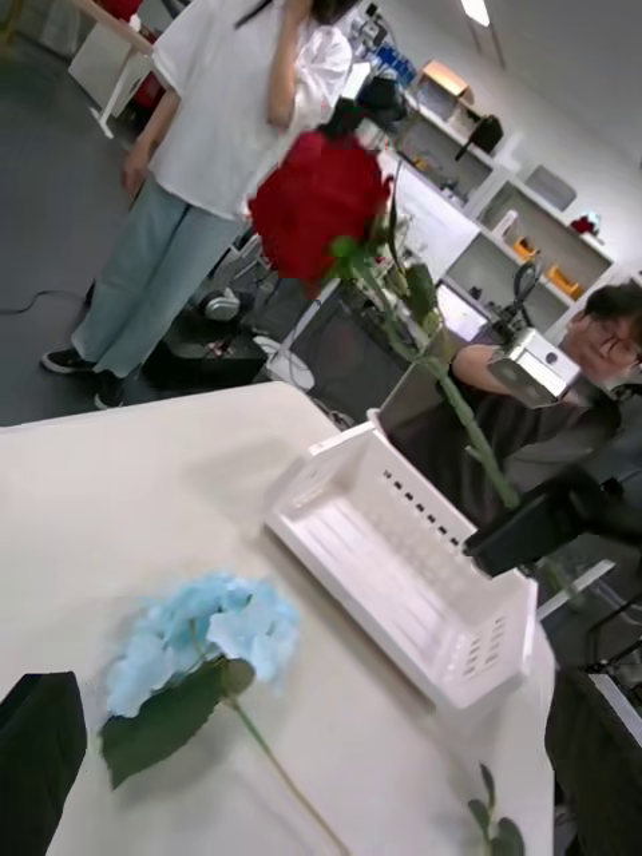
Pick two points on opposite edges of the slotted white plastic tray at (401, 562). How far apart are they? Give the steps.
True size ≈ 35.7 cm
Edges: (301, 461), (520, 680)
Size in pixels = sqrt((520 - 301)^2 + (680 - 461)^2) = 310 px
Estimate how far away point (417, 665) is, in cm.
60.5
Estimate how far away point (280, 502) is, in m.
0.659
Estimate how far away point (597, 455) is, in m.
0.269
